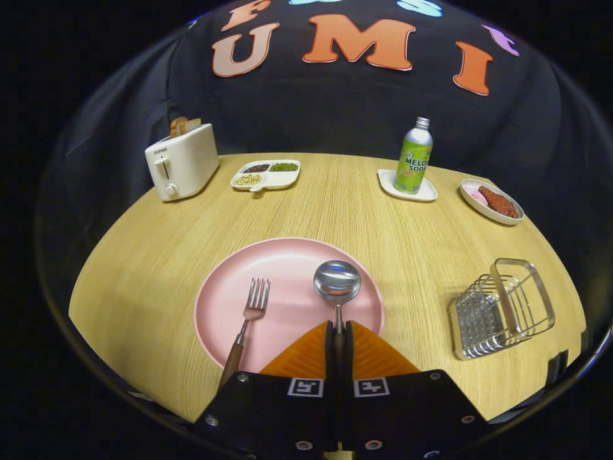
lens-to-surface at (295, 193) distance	43.0 cm
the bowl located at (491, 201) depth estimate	36.4 cm
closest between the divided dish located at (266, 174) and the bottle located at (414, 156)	the bottle
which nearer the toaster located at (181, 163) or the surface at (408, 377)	the surface at (408, 377)
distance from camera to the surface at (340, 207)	38.4 cm
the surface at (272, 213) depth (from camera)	37.5 cm
